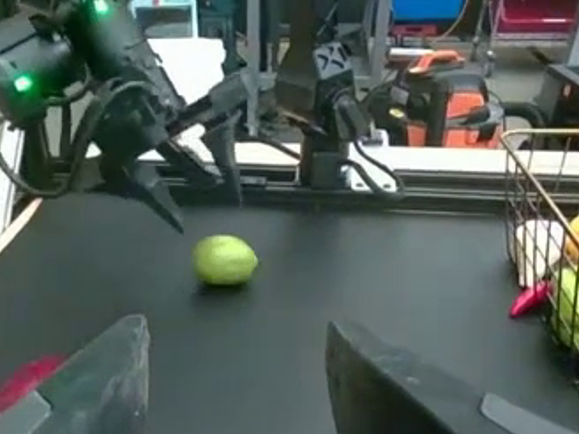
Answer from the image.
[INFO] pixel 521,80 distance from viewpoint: 377.9 centimetres
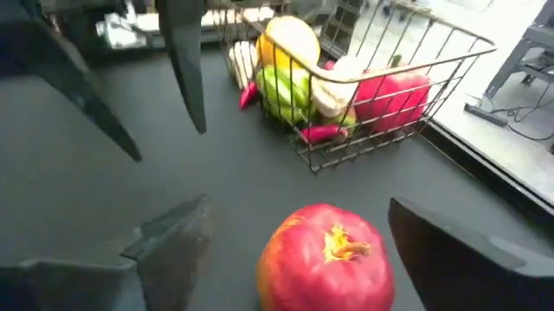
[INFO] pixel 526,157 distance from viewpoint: 185.0 centimetres
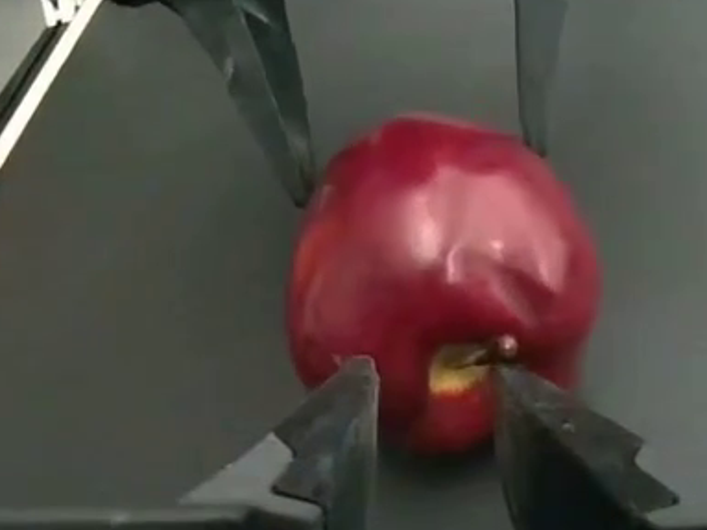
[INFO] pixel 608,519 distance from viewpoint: 6.2 centimetres
